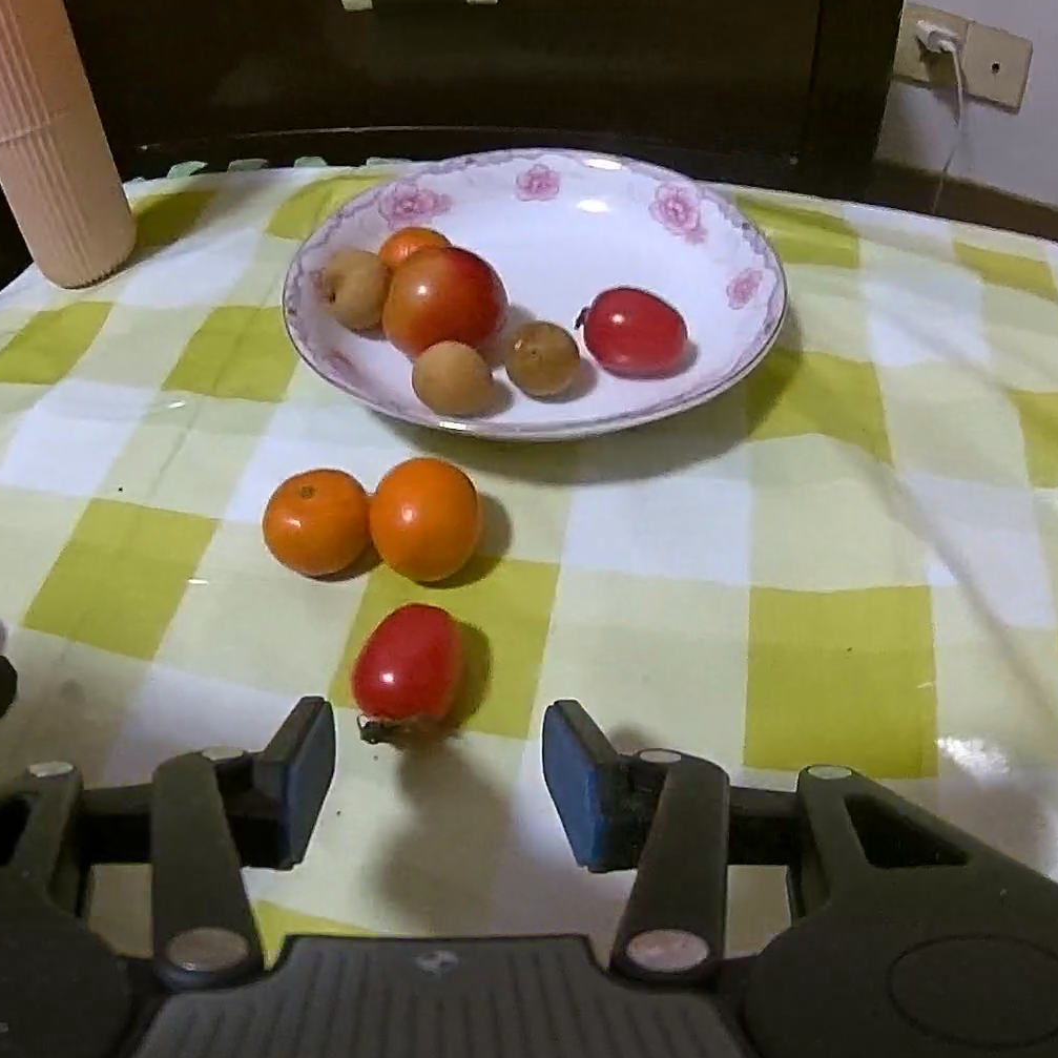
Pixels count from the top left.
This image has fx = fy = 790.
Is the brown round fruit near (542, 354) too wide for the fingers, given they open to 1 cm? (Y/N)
Y.
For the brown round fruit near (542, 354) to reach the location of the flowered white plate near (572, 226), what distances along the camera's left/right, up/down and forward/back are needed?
2.5 cm to the right, 7.8 cm up, 7.3 cm forward.
